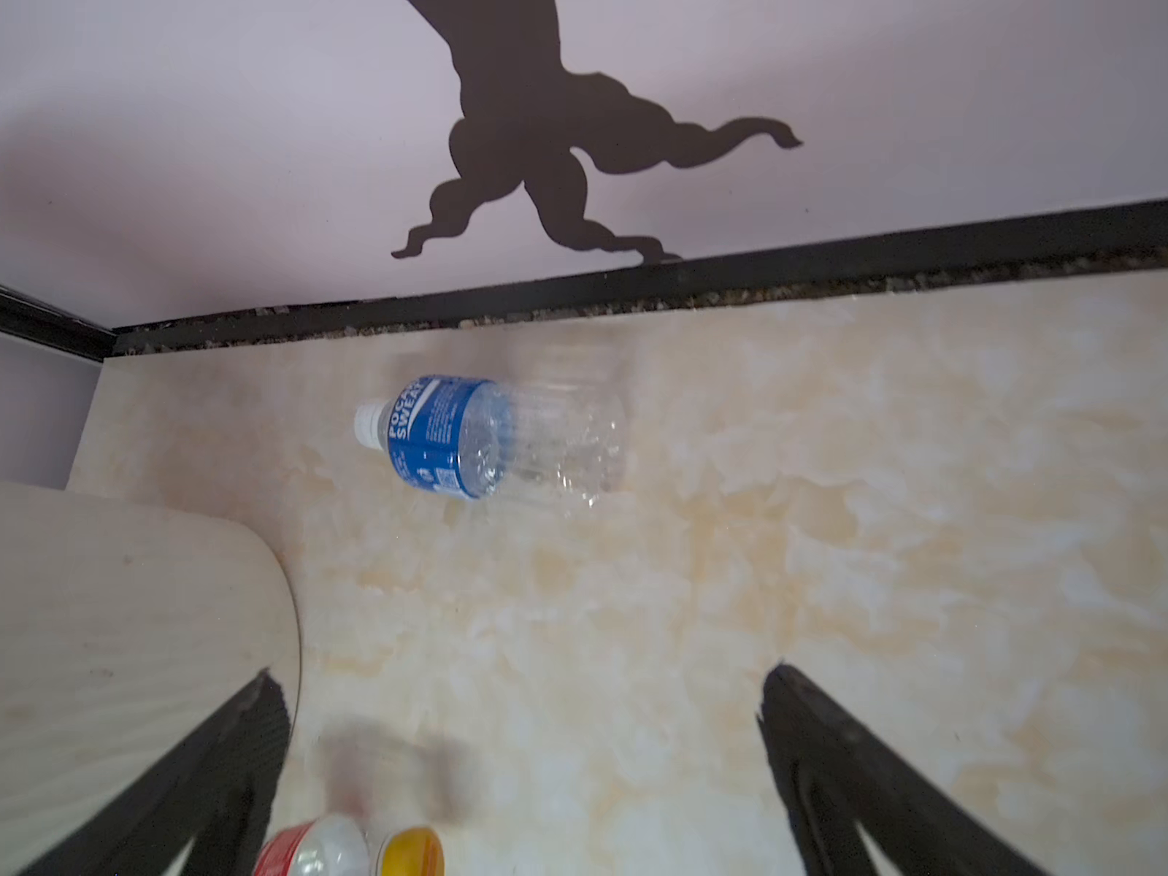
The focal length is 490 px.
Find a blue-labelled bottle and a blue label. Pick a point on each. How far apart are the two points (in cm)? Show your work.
Blue-labelled bottle: at (477, 439), depth ≈ 26.0 cm
Blue label: at (428, 412), depth ≈ 26.0 cm
Difference across the image ≈ 2.9 cm
Depth difference = 26.0 - 26.0 = 0.0 cm
Straight-line distance = sqrt(difference across the image^2 + depth difference^2) = sqrt(2.9^2 + 0.0^2) = 2.9 cm
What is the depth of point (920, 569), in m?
0.211
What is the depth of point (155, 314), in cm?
52.0
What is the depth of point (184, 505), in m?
0.425
